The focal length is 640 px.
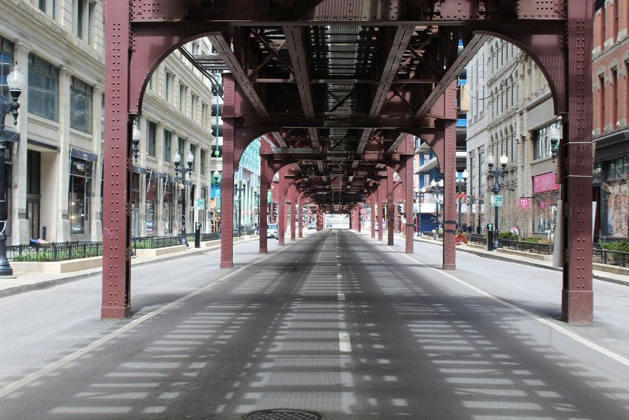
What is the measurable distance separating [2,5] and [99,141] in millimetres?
13830

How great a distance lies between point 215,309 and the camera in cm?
1374

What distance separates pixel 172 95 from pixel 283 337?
54.5 metres

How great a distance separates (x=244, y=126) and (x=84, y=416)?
68.2 ft

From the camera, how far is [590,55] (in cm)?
1191

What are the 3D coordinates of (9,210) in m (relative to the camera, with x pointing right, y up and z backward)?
(-15.90, 0.00, -33.22)

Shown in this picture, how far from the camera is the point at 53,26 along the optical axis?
36312 millimetres

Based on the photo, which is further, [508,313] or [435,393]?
[508,313]

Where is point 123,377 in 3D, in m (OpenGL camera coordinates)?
(-2.31, -2.02, -7.70)

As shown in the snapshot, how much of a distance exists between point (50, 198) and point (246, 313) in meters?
29.4

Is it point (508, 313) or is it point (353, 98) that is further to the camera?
point (353, 98)

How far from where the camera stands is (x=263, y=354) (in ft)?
29.5

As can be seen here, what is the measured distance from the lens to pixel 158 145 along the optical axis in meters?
57.3

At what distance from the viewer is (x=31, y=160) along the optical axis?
37.9 metres

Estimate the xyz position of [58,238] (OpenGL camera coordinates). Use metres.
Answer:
(-15.27, -1.69, -38.03)

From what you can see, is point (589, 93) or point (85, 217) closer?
point (589, 93)

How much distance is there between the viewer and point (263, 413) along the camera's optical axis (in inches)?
243

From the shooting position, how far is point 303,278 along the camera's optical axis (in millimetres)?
21609

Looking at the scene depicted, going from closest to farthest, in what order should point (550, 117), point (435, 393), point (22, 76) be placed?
1. point (435, 393)
2. point (22, 76)
3. point (550, 117)

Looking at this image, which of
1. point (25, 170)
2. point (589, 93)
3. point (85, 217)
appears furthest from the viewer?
point (85, 217)

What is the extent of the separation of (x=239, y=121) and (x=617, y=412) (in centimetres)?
2183

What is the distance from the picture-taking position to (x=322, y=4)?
1179 cm

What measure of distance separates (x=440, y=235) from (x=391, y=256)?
3699cm
